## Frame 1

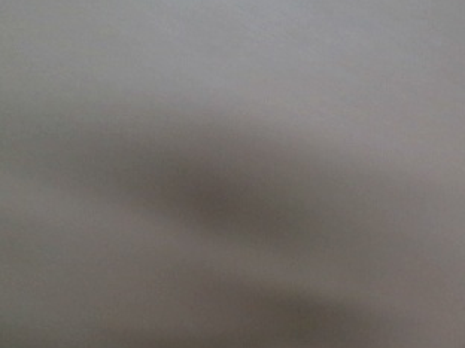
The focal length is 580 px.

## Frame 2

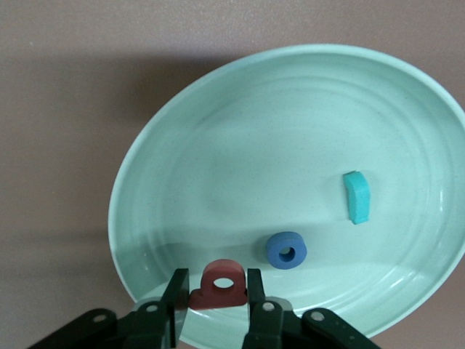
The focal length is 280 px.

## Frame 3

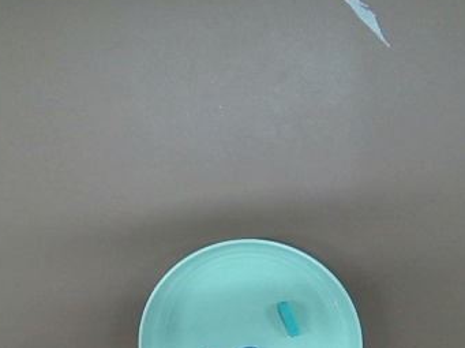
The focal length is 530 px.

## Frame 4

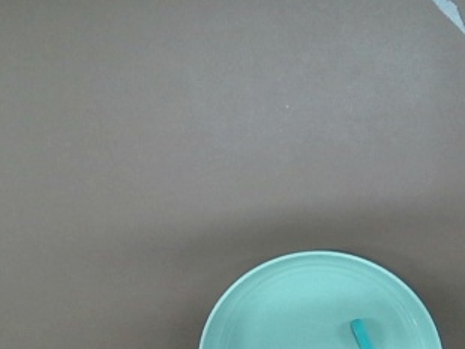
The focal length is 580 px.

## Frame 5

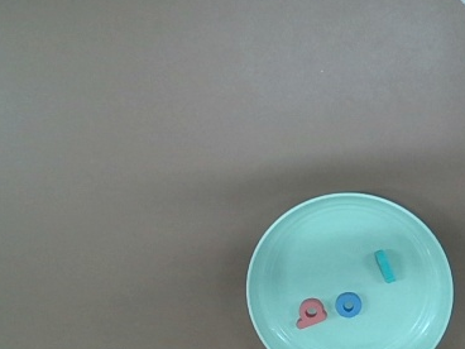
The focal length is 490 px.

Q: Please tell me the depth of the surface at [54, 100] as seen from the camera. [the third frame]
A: 47.4 cm.
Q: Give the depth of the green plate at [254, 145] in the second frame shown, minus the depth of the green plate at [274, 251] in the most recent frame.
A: -33.3 cm.
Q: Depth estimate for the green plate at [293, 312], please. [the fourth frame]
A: 47.3 cm.
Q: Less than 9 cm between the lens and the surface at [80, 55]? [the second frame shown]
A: Nope.
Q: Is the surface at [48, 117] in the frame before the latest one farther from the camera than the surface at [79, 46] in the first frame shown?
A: Yep.
